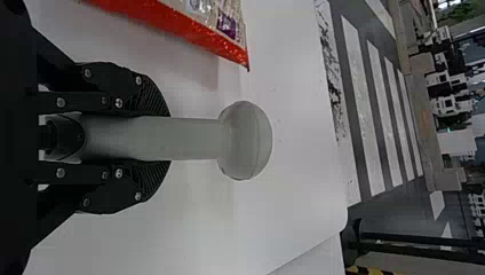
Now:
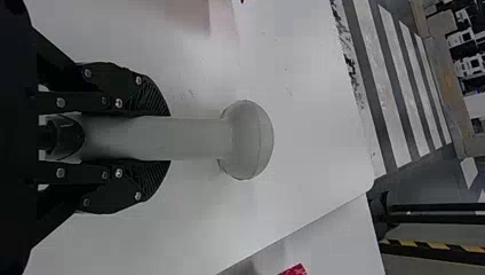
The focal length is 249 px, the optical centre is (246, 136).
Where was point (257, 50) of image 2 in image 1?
[256, 104]
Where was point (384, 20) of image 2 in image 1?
[371, 54]
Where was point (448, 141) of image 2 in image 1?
[420, 174]
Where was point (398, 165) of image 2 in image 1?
[373, 193]
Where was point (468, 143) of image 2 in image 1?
[438, 177]
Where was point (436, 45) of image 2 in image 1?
[415, 82]
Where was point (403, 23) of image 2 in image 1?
[388, 59]
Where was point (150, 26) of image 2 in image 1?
[168, 88]
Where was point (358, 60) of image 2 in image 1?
[344, 90]
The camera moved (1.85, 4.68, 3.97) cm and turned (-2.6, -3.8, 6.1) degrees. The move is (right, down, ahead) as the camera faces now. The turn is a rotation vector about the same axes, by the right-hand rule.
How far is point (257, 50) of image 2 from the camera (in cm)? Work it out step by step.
Match in image 1: (256, 104)
Lens distortion: small
Without the rotation = (256, 104) rotated by (2.6, 3.8, -6.1) degrees = (269, 91)
Parallax in y = 91 - 50 = 41 px
Pixels from centre = 91 - 136 = -45 px
Depth = (focal length * move down - pixels from centre * move ahead) / parallax = (249 * 4.68 - (-45) * 3.97) / 41 = (1165.32 - (-178.65)) / 41 = 1343.97 / 41 = 32.8 cm
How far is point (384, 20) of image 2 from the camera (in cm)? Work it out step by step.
Match in image 1: (371, 54)
Lens distortion: small
Without the rotation = (371, 54) rotated by (2.6, 3.8, -6.1) degrees = (384, 24)
Parallax in y = 24 - 20 = 4 px, too small to triangulate
Estimated depth: about 361.5 cm
